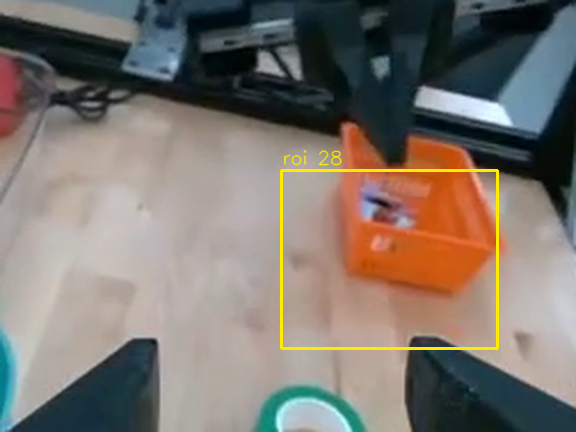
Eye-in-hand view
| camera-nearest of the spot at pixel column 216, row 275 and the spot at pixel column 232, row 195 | The spot at pixel column 216, row 275. |
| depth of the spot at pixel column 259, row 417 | 16.4 inches. |
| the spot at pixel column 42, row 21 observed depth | 31.8 inches. |
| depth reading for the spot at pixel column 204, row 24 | 14.4 inches. |
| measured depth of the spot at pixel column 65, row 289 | 18.9 inches. |
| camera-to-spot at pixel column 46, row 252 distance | 19.9 inches. |
